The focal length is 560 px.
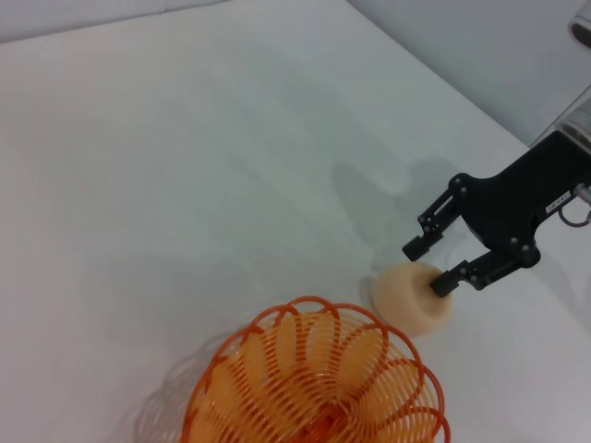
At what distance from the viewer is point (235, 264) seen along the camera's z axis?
413 mm

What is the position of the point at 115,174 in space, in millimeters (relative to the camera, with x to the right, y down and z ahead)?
(-127, -36, 415)

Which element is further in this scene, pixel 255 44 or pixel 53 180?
pixel 255 44

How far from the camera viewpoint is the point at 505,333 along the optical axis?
51.4cm

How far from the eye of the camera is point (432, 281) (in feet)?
1.467

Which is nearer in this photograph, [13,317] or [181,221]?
[13,317]

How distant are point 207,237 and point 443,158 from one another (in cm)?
37.7

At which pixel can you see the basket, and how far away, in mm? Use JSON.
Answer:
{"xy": [319, 388], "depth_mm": 347}

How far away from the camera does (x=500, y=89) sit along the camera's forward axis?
2.679ft

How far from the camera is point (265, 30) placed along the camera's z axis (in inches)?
27.01

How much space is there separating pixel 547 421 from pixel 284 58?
1.515 ft

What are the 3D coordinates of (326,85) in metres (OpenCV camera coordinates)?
(0.044, -0.165, 0.669)

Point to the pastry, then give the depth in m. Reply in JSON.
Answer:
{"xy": [408, 301], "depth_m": 0.430}

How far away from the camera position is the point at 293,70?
0.654 meters

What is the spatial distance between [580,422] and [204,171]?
0.383m

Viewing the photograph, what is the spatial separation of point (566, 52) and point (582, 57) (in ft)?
0.068

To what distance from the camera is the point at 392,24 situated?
2.856 ft

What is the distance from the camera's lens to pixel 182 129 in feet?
1.594

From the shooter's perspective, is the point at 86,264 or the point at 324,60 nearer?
the point at 86,264
